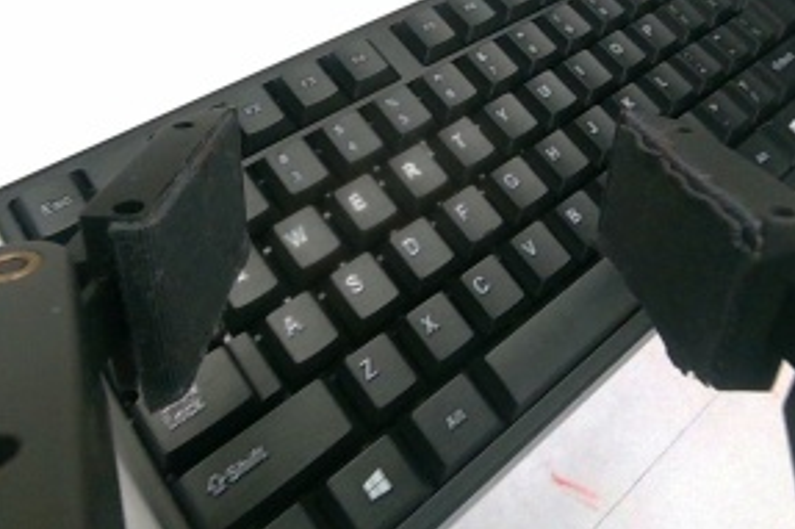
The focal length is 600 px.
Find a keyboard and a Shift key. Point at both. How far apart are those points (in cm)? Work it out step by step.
Keyboard: at (746, 9), depth ≈ 23.5 cm
Shift key: at (247, 477), depth ≈ 12.7 cm
Offset across the image ≈ 21.9 cm
Depth offset = 23.5 - 12.7 = 10.8 cm
Straight-line distance = √(offset across the image² + depth offset²) = √(21.9² + 10.8²) = 24.4 cm
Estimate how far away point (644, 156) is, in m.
0.094
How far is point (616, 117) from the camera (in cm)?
19.5
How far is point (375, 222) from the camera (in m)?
0.161
